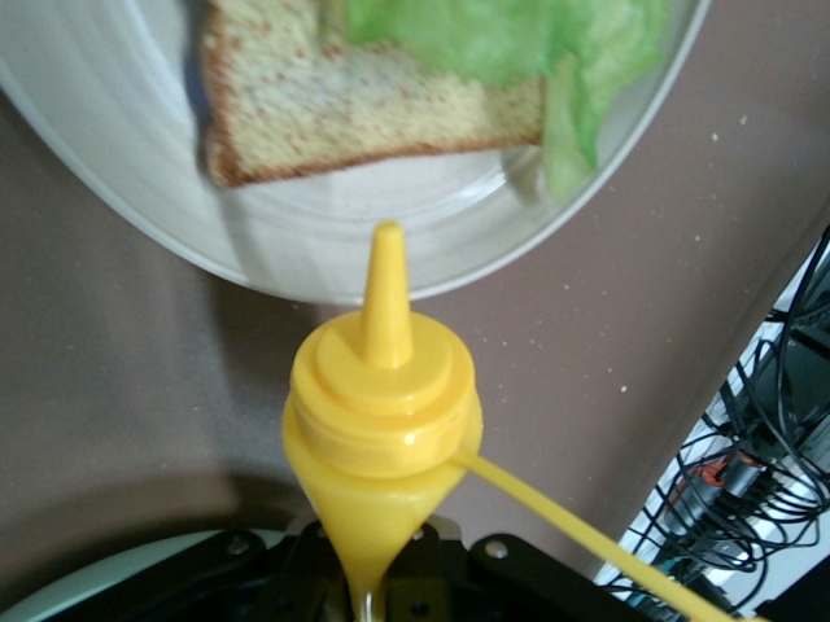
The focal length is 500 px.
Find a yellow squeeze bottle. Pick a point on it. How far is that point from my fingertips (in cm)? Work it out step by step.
Where the fingertips would meet: pixel (385, 495), depth ~ 16.4 cm
Yellow squeeze bottle: pixel (381, 407), depth ~ 9.7 cm
Ahead = object depth - fingertip depth = 9.7 - 16.4 = -6.7 cm
Right of the fingertips ~ 0.4 cm
Down from the fingertips ~ -4.2 cm
Total distance = sqrt(ahead**2 + right**2 + down**2) = sqrt((-6.7)**2 + 0.4**2 + (-4.2)**2) = 7.9 cm
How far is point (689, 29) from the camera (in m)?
0.169
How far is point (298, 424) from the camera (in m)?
0.105
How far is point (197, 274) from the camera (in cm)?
16.7
